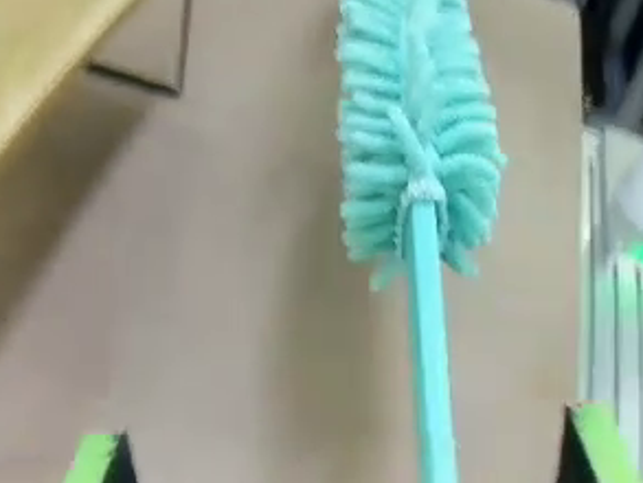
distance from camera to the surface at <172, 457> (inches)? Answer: approximately 19.0in
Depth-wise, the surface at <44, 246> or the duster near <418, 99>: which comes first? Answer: the duster near <418, 99>
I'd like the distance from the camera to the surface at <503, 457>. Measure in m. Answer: approximately 0.528m
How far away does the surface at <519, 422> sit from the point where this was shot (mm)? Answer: approximately 549mm
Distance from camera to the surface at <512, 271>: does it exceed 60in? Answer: no
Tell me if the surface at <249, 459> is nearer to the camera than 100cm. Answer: yes
